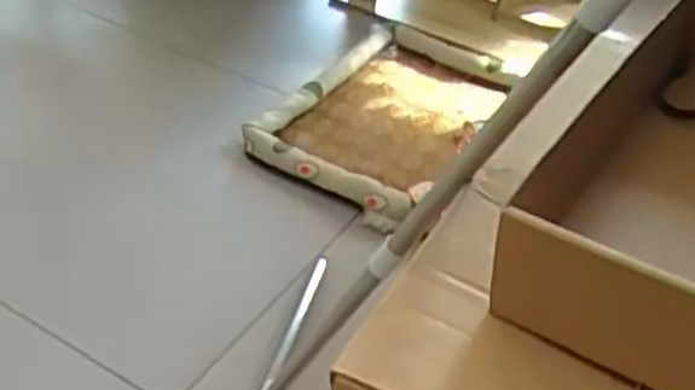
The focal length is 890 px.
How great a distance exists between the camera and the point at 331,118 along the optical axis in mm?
1446

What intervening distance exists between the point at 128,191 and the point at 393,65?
49.5 centimetres

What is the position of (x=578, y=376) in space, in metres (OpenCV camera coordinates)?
(0.131, 0.103, 0.510)

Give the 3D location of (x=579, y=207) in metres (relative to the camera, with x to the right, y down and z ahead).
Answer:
(0.162, 0.008, 0.624)

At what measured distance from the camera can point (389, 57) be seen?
154.9 cm

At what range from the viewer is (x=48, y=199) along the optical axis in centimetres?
153.2

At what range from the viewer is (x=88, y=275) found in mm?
1394

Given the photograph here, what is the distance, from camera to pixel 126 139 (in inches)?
59.46

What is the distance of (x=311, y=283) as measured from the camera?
3.842 ft

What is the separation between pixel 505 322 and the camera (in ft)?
1.756

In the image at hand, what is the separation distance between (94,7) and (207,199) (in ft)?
1.763

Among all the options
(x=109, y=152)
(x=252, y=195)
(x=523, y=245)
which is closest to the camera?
(x=523, y=245)

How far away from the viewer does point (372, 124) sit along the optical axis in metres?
1.407

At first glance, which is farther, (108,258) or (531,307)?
(108,258)

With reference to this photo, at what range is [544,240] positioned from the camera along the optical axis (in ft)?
1.636

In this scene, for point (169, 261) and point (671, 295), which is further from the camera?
point (169, 261)

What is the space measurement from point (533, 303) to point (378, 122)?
913 mm

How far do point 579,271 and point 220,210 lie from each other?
94.1 cm

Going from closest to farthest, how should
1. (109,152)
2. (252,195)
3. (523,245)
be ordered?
1. (523,245)
2. (252,195)
3. (109,152)

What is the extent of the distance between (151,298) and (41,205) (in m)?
0.309

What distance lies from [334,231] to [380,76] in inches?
14.14

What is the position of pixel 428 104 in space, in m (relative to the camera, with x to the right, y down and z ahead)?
(0.133, -0.150, 1.464)

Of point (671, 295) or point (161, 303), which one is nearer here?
point (671, 295)
